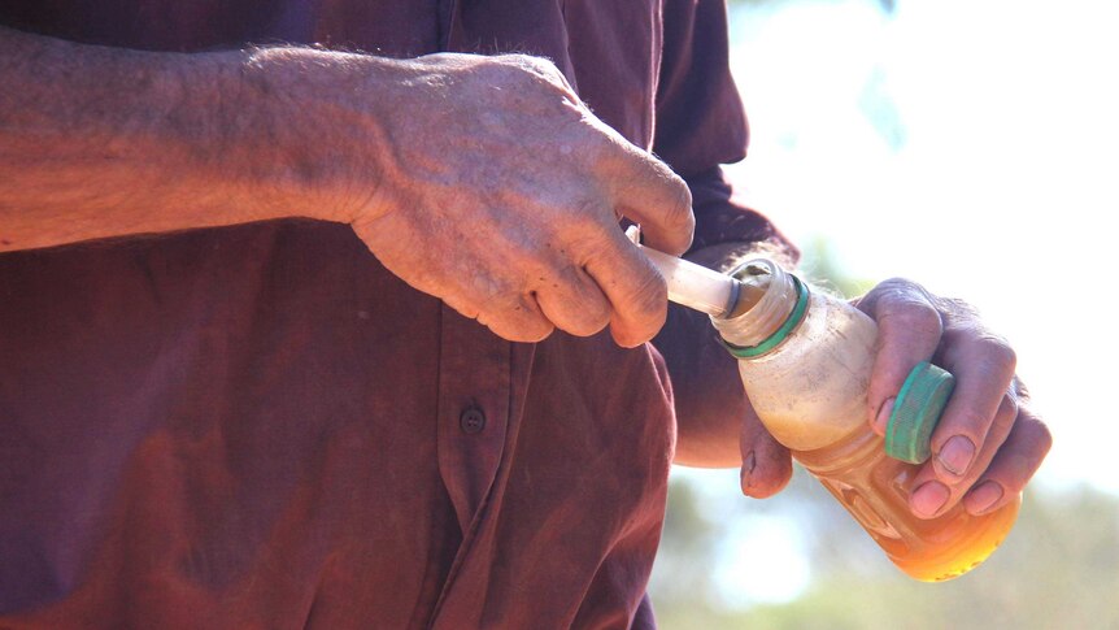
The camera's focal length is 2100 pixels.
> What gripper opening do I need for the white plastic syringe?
17 mm
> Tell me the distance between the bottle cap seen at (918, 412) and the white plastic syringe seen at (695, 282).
102 mm
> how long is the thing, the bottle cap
39 mm
